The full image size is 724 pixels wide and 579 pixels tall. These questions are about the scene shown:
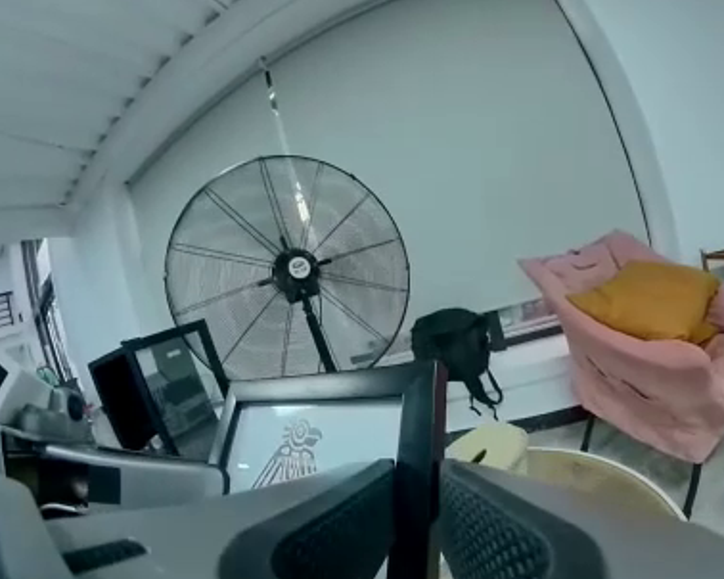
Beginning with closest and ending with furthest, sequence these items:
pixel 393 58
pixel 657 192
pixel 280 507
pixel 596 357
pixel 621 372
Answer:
pixel 280 507 < pixel 621 372 < pixel 596 357 < pixel 657 192 < pixel 393 58

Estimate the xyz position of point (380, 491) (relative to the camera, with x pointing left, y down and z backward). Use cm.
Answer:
(-0.4, 6.9, -8.5)

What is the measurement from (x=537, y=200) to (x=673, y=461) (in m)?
1.284

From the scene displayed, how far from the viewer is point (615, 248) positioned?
94.6cm

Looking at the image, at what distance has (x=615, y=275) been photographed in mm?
846

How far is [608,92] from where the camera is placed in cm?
99.1

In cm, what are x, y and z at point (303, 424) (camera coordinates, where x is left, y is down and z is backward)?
(3.0, 6.4, -13.2)

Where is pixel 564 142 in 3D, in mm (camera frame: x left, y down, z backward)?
(-945, -755, -1143)

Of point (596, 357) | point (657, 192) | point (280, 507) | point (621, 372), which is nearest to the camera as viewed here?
point (280, 507)

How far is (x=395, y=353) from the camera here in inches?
65.67

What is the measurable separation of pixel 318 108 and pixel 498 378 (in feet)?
5.834

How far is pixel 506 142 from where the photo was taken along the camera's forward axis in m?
1.256

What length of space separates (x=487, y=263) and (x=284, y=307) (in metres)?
0.978

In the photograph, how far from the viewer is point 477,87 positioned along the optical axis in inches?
50.09

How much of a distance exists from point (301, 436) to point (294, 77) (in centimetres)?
211.6

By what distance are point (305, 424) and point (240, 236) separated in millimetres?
920

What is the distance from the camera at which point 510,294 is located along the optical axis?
4.362 ft

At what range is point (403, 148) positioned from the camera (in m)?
1.458

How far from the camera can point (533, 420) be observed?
1.131 m

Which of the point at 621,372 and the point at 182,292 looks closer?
the point at 621,372

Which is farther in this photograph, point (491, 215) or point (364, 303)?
point (491, 215)

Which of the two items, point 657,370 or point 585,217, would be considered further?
point 585,217

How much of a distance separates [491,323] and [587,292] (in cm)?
65.8
